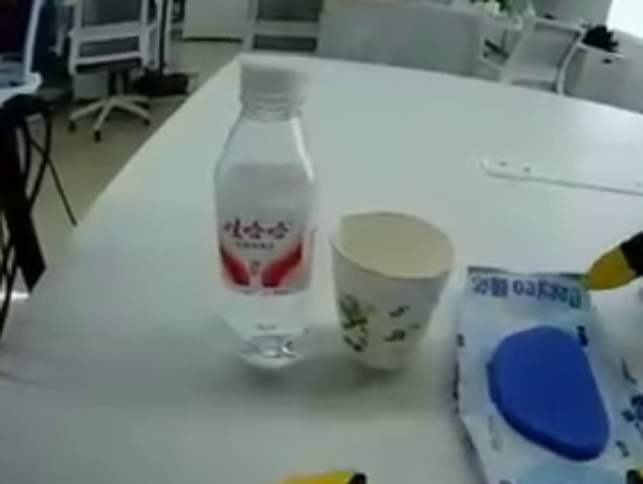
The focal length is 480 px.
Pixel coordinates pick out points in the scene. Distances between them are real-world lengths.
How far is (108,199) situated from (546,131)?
71.1cm

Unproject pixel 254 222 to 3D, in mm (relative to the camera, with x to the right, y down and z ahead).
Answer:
(-34, -10, 238)

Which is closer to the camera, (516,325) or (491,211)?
(516,325)

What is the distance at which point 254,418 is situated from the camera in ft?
0.86

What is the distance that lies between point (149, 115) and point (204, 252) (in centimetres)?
297.0

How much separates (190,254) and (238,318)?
0.454 feet

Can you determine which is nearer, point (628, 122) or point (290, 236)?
point (290, 236)

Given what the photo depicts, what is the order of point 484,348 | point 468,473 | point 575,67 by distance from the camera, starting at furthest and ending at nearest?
1. point 575,67
2. point 484,348
3. point 468,473

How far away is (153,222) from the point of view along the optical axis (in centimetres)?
44.0

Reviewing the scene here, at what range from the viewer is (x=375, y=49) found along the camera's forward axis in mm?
1195

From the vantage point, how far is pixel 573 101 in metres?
1.07

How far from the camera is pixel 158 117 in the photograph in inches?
120.46

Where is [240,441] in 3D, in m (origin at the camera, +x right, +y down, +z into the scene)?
(-0.051, 0.106, 0.249)

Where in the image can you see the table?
(96,476)

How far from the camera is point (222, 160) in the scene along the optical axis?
0.779 feet

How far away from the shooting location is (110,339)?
31.2 cm

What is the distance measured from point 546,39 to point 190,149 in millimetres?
2435

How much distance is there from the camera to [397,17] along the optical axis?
1.17m
